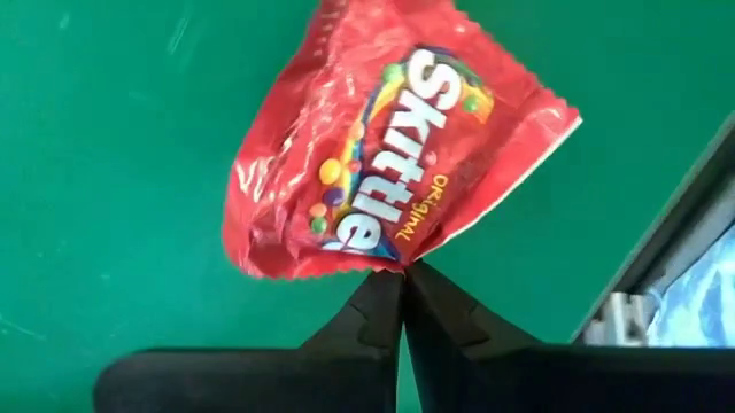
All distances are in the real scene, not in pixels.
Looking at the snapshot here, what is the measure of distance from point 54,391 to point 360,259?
139 millimetres

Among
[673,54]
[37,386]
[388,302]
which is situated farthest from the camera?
[37,386]

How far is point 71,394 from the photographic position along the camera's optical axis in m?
0.143

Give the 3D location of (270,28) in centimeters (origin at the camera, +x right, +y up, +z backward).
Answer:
(-2.6, 4.7, -9.5)

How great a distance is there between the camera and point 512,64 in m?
0.087

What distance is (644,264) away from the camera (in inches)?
6.50

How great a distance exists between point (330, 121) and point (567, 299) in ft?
0.473

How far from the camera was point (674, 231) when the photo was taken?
0.158 m

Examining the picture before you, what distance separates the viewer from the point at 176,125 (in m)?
0.103

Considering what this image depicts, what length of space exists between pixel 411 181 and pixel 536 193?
70mm

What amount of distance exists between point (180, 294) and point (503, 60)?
12.5 cm

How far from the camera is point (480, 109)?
0.086 m

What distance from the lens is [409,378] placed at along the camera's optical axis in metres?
0.175

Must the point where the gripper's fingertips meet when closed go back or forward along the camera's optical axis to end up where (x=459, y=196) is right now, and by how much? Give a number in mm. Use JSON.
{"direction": "back", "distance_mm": 18}

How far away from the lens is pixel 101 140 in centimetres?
10.1

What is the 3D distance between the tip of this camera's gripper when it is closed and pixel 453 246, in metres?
0.038

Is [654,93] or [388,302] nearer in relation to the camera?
[388,302]

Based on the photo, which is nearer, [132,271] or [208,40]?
[208,40]

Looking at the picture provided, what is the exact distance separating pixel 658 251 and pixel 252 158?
17.5 centimetres

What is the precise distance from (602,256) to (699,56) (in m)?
0.080

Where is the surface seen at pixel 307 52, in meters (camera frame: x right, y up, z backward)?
(-0.014, 0.036, -0.085)

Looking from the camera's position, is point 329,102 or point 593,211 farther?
point 593,211

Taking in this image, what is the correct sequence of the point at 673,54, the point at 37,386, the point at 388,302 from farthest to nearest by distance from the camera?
1. the point at 37,386
2. the point at 673,54
3. the point at 388,302

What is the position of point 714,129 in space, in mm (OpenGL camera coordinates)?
(126, 30, -135)

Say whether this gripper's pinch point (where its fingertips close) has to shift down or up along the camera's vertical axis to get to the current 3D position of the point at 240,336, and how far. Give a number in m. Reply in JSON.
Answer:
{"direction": "down", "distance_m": 0.030}

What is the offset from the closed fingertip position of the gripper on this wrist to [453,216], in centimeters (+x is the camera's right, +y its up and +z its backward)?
(1.0, 1.7, 1.7)

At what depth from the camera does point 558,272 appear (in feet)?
0.518
